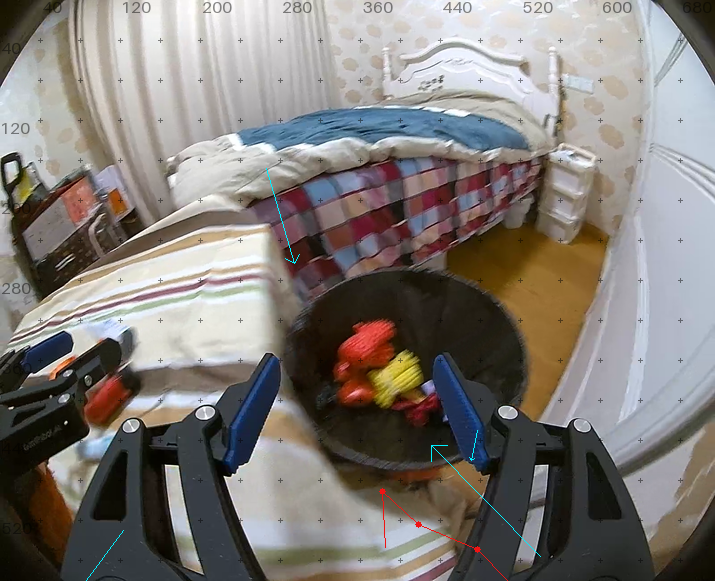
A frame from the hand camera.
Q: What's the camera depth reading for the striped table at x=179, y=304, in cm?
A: 25.6 cm
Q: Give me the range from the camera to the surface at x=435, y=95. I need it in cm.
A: 156.4 cm
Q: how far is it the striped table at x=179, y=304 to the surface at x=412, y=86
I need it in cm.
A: 249.9 cm
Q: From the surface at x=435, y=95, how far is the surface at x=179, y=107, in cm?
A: 182.5 cm
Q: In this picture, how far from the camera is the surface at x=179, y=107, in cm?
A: 130.7 cm
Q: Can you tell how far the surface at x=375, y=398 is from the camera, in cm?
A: 34.3 cm
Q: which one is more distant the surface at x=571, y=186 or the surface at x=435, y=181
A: The surface at x=571, y=186
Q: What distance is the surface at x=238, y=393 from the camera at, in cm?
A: 8.4 cm
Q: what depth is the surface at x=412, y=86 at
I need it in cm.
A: 188.6 cm
